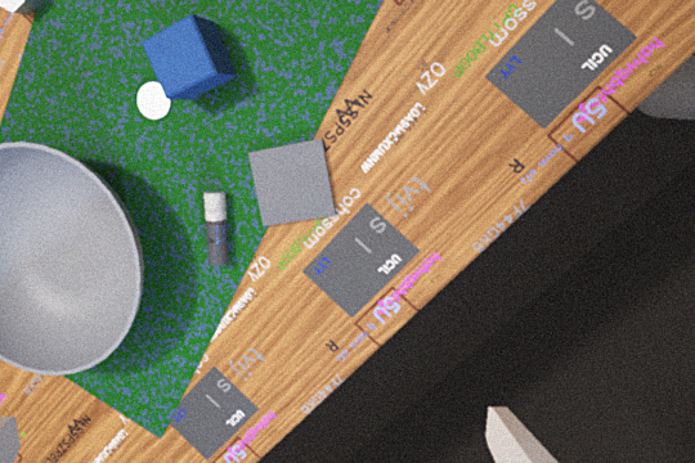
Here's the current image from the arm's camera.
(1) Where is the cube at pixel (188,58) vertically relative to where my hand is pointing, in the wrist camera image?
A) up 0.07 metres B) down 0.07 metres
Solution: A) up 0.07 metres
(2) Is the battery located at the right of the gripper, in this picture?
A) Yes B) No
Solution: B) No
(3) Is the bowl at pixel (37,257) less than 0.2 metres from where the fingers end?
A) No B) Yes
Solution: A) No
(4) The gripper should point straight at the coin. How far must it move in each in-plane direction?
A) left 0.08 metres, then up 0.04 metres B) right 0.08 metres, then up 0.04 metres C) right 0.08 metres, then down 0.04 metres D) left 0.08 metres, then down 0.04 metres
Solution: A) left 0.08 metres, then up 0.04 metres
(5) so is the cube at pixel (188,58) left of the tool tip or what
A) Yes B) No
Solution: A) Yes
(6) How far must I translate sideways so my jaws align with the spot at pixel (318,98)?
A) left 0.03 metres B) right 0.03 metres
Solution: B) right 0.03 metres
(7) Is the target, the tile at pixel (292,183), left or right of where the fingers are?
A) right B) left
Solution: A) right
